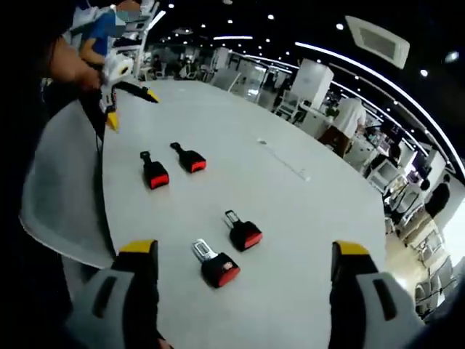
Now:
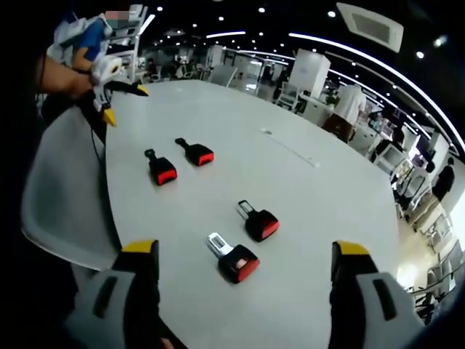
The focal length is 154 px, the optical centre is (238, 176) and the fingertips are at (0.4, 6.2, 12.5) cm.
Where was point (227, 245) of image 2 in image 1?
[211, 251]
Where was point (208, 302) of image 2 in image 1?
[190, 305]
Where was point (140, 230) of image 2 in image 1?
[132, 230]
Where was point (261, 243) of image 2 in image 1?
[244, 253]
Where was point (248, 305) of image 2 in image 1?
[229, 309]
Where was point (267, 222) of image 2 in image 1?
[250, 234]
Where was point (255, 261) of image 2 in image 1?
[235, 269]
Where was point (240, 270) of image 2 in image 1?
[222, 275]
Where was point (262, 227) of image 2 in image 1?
[245, 238]
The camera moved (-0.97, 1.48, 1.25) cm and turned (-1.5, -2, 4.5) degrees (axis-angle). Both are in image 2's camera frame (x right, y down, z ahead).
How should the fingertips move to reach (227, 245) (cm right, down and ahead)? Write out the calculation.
In image 1: (211, 251)
Lens distortion: small
With the camera's turn undone = (211, 251) rotated by (1.5, 2, -4.5) degrees = (222, 247)
Parallax in x = 222 − 227 = -5 px, too small to triangulate
Depth ≈ 23.3 cm
Right of the camera ≈ -1.8 cm
Down from the camera ≈ 11.2 cm
From the fingertips = (right, down, depth) − fingertips = (-1.8, 11.2, 23.3) − (0.4, 6.2, 12.5) = (-2.2, 5.0, 10.8) cm
Is that point where the fingertips would close? no
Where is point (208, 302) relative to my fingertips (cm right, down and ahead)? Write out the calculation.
In image 1: (190, 305)
Lens distortion: too large to triangulate
Depth ≈ 15.7 cm
Right of the camera ≈ -4.1 cm
Down from the camera ≈ 17.5 cm
From the fingertips = (right, down, depth) − fingertips = (-4.1, 17.5, 15.7) − (0.4, 6.2, 12.5) = (-4.5, 11.3, 3.2) cm
Is that point where the fingertips would close? no
